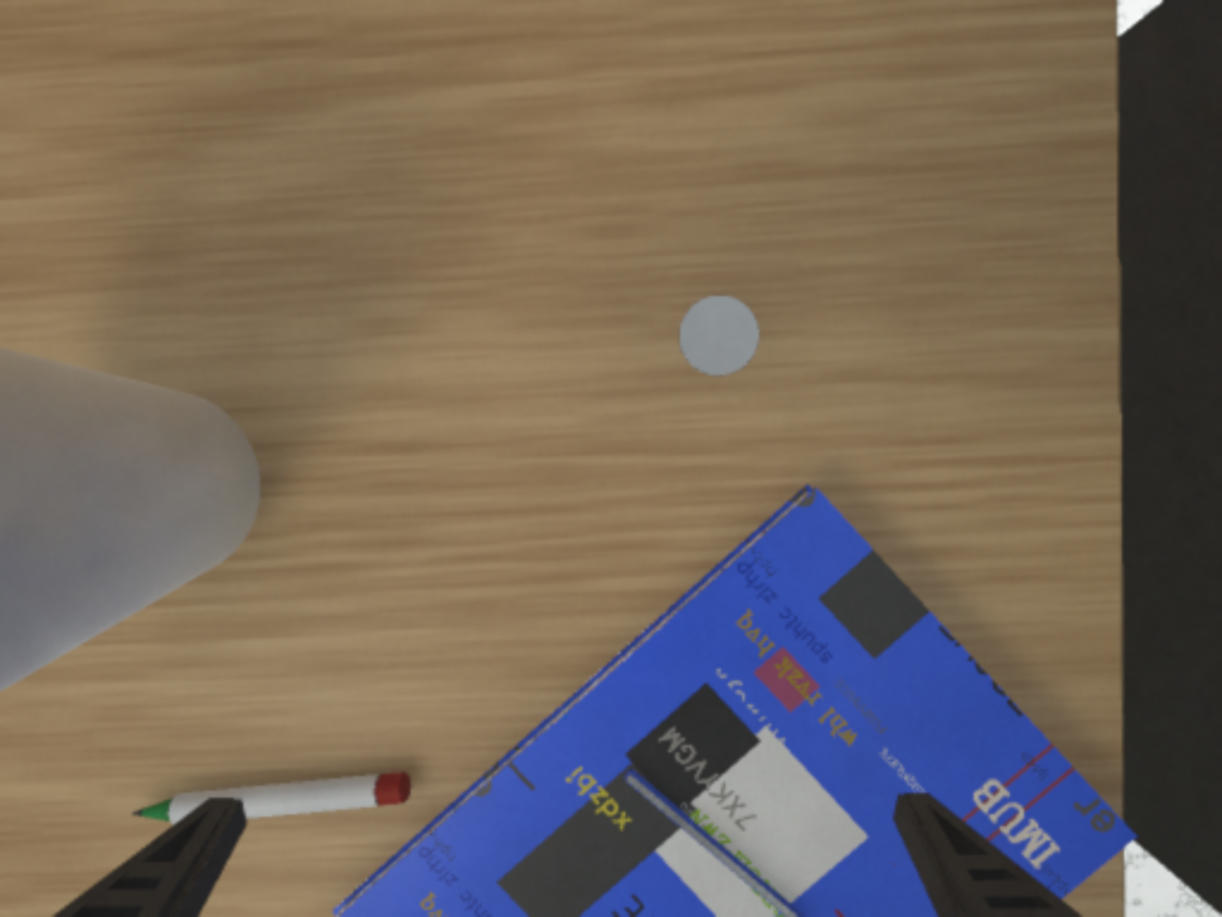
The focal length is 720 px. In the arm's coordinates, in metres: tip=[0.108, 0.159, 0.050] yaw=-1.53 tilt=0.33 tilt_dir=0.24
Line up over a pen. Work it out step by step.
Pen: at (294, 796)
Where the gripper would land: (603, 629)
Error right in the picture ≈ -0.093 m
Error up in the picture ≈ -0.051 m
Picture right, in the arm's axes = (cos(yaw), sin(yaw)) = (cos(-1.53), sin(-1.53)) = (0.041, -0.999)
Picture up, in the arm's axes = (-sin(yaw), cos(yaw)) = (0.999, 0.041)
Move = error right × picture right + error up × picture up = -0.093 × (0.041, -0.999) + (-0.051) × (0.999, 0.041) = (-0.055, 0.091) m
Goal = tip + move = (0.108, 0.159) + (-0.055, 0.091) = (0.053, 0.250) m
Length of the move = √((-0.055)² + 0.091²) = 0.106 m
Lined up before moving (within 0.02 m)? 0.106 ≥ 0.02, so no
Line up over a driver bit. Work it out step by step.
Driver bit: at (712, 844)
Where the gripper would land: (603, 629)
Error right in the picture ≈ 0.033 m
Error up in the picture ≈ -0.057 m
Picture right, in the arm's axes = (cos(yaw), sin(yaw)) = (cos(-1.53), sin(-1.53)) = (0.041, -0.999)
Picture up, in the arm's axes = (-sin(yaw), cos(yaw)) = (0.999, 0.041)
Move = error right × picture right + error up × picture up = 0.033 × (0.041, -0.999) + (-0.057) × (0.999, 0.041) = (-0.056, -0.035) m
Goal = tip + move = (0.108, 0.159) + (-0.056, -0.035) = (0.052, 0.124) m
Length of the move = √((-0.056)² + (-0.035)²) = 0.066 m
Lined up before moving (within 0.02 m)? 0.066 ≥ 0.02, so no
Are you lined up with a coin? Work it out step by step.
Coin: at (719, 335)
Where the gripper would land: (603, 629)
Error right in the picture ≈ 0.034 m
Error up in the picture ≈ 0.090 m
Picture right, in the arm's axes = (cos(yaw), sin(yaw)) = (cos(-1.53), sin(-1.53)) = (0.041, -0.999)
Picture up, in the arm's axes = (-sin(yaw), cos(yaw)) = (0.999, 0.041)
Move = error right × picture right + error up × picture up = 0.034 × (0.041, -0.999) + 0.090 × (0.999, 0.041) = (0.091, -0.030) m
Goal = tip + move = (0.108, 0.159) + (0.091, -0.030) = (0.199, 0.129) m
Length of the move = √(0.091² + (-0.030)²) = 0.096 m
Lined up (within 0.02 m)? 0.096 ≥ 0.02, so no
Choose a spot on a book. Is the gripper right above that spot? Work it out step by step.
Book: at (757, 760)
Where the gripper would land: (603, 629)
Error right in the picture ≈ 0.046 m
Error up in the picture ≈ -0.034 m
Picture right, in the arm's axes = (cos(yaw), sin(yaw)) = (cos(-1.53), sin(-1.53)) = (0.041, -0.999)
Picture up, in the arm's axes = (-sin(yaw), cos(yaw)) = (0.999, 0.041)
Move = error right × picture right + error up × picture up = 0.046 × (0.041, -0.999) + (-0.034) × (0.999, 0.041) = (-0.032, -0.047) m
Goal = tip + move = (0.108, 0.159) + (-0.032, -0.047) = (0.076, 0.112) m
Length of the move = √((-0.032)² + (-0.047)²) = 0.057 m
Lined up (within 0.02 m)? 0.057 ≥ 0.02, so no
